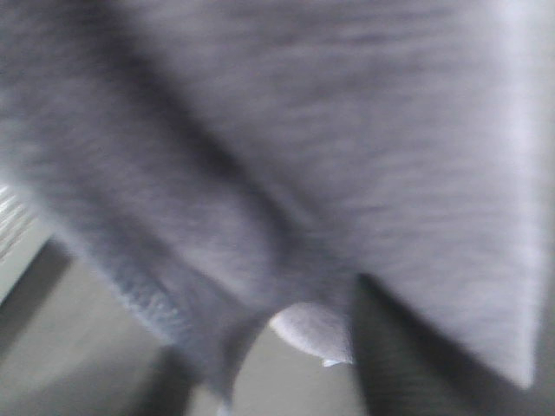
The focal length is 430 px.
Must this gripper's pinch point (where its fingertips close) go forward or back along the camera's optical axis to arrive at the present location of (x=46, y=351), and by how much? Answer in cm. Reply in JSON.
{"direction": "forward", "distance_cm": 20.7}

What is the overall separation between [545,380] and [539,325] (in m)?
0.03

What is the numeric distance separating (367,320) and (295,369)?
193 millimetres

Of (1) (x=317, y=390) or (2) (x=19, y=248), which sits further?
(2) (x=19, y=248)

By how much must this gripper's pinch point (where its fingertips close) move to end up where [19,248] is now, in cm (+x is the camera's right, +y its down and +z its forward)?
(-21.9, 1.6, 25.2)

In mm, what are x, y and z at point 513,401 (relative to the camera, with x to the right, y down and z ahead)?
(34, 30, 63)

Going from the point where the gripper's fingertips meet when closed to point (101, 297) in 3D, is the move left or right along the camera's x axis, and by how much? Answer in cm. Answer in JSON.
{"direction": "left", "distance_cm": 13.9}

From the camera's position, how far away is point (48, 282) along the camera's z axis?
366 millimetres

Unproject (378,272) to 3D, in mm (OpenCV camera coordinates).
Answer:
(29, 23, 123)

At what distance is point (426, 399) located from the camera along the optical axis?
75 mm

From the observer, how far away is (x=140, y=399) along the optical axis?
0.248 feet

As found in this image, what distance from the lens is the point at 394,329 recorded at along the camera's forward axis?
92 mm

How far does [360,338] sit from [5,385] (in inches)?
12.34

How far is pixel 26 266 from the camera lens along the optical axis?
38.1 centimetres

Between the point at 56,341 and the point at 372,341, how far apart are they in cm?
30.4

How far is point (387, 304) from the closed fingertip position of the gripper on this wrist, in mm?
33

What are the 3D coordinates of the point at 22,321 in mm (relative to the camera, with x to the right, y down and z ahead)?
(-203, 102, 348)

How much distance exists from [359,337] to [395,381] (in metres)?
0.03

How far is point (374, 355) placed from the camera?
0.10 metres

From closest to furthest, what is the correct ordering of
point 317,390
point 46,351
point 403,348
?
point 403,348
point 317,390
point 46,351

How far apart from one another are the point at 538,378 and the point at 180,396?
0.791 feet

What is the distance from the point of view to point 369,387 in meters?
0.11

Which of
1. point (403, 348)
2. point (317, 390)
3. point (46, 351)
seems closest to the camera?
point (403, 348)

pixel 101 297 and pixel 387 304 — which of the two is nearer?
pixel 387 304

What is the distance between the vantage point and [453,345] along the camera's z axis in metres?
0.08

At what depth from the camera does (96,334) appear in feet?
1.07

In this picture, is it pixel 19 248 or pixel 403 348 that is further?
pixel 19 248
